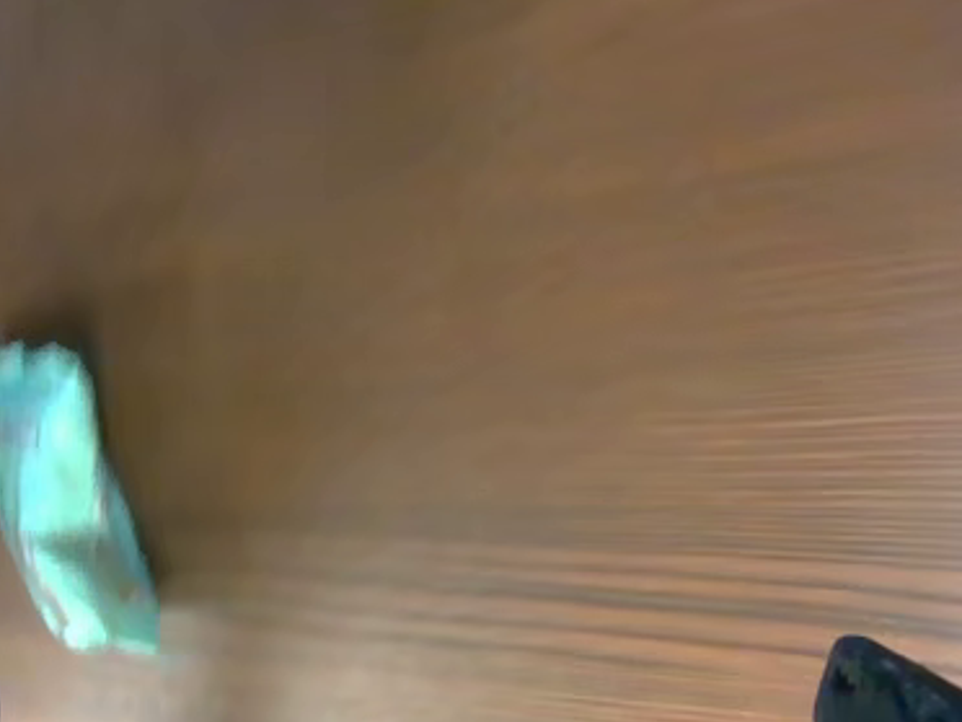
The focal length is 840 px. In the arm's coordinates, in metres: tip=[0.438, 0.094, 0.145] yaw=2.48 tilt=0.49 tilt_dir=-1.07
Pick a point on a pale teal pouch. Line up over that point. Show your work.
Pale teal pouch: at (60, 505)
Where the gripper would land: (654, 383)
Offset right in the image ≈ -0.193 m
Offset up in the image ≈ -0.059 m
Image right, in the arm's axes = (cos(yaw), sin(yaw)) = (cos(2.48), sin(2.48)) = (-0.789, 0.614)
Image up, in the arm's axes = (-sin(yaw), cos(yaw)) = (-0.614, -0.789)
Move = offset right × image right + offset up × image up = -0.193 × (-0.789, 0.614) + (-0.059) × (-0.614, -0.789) = (0.189, -0.072) m
Goal = tip + move = (0.438, 0.094) + (0.189, -0.072) = (0.627, 0.022) m
Length of the move = √(0.189² + (-0.072)²) = 0.202 m
Lined up before the move (within 0.02 m)? 0.202 ≥ 0.02, so no
